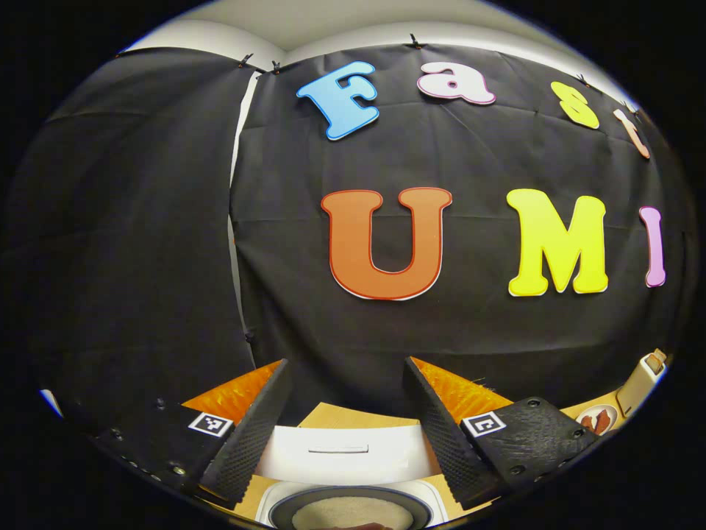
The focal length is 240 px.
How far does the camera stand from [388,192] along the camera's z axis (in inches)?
20.22

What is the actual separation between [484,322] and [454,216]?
27.8 cm

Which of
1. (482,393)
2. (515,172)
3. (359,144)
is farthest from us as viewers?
(359,144)

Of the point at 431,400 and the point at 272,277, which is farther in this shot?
the point at 272,277

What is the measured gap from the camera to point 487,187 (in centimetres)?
43.4

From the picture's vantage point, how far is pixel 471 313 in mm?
472

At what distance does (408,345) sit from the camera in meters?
0.51

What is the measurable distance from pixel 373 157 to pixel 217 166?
1.385ft

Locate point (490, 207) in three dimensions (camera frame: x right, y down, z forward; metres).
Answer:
(0.302, -0.143, 0.439)

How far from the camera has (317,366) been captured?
0.57 m

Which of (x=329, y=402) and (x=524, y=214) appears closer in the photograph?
(x=524, y=214)

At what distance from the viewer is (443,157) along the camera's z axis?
0.46 metres

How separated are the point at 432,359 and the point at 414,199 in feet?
1.40

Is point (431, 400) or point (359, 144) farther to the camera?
point (359, 144)

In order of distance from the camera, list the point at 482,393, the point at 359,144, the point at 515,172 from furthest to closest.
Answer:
1. the point at 359,144
2. the point at 515,172
3. the point at 482,393

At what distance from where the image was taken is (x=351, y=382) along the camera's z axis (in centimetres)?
53.8

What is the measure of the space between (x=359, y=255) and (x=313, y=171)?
0.28 metres

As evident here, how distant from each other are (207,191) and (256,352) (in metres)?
0.53

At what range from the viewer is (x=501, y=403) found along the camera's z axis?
0.08m

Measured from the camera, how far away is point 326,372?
0.56 m

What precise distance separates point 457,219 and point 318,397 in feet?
2.15

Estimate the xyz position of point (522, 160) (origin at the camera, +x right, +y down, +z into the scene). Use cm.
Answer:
(39.5, -27.9, 39.0)

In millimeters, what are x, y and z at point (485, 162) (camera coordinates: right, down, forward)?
(301, -268, 426)
